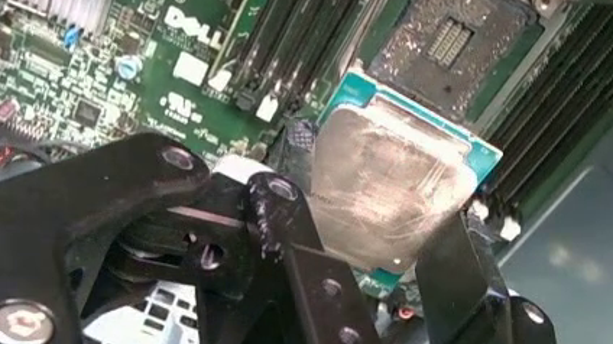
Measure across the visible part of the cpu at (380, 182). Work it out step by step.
Actual size ≈ 3.9 cm
Opposite edges: (314, 142), (442, 221)
Apparent size = √((442 − 314)² + (221 − 142)²) = 150 px
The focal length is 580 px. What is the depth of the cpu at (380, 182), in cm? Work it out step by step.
Distance from the camera = focal length × actual size / apparent size = 580 × 3.9 / 150 = 15.1 cm
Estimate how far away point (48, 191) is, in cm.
8.0
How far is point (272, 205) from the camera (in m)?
0.107
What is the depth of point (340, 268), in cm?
9.3
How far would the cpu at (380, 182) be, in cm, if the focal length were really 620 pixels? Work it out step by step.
Distance from the camera = focal length × actual size / apparent size = 620 × 3.9 / 150 = 16.1 cm
